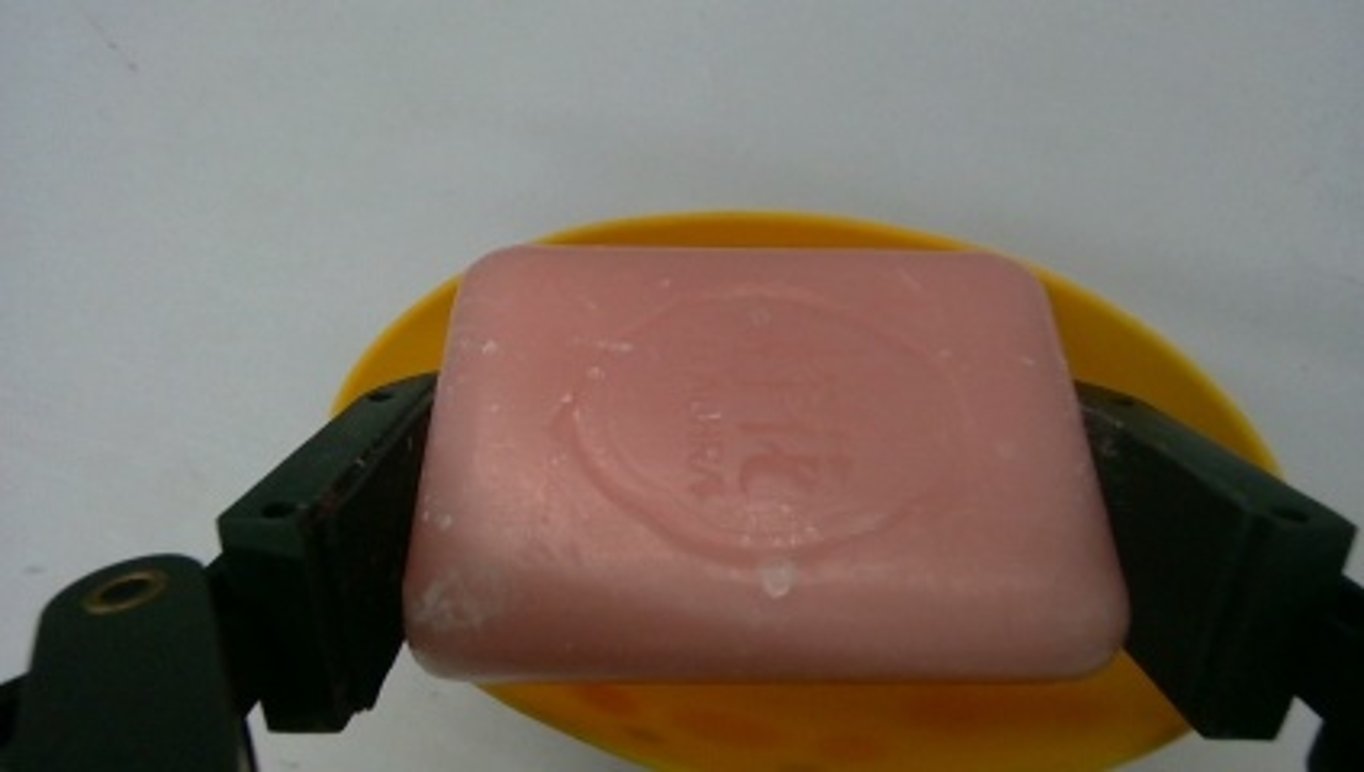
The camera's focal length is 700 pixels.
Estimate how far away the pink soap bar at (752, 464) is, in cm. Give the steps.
Physical size ≈ 7.1 cm
Opposite edges: (426, 464), (1088, 464)
Size in the image = 1088 - 426 = 662 px
Depth = focal length × physical size / size in the image = 700 × 7.1 / 662 = 7.5 cm
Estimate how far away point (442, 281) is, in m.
0.177
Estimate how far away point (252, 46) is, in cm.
21.2
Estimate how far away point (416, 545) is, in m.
0.072
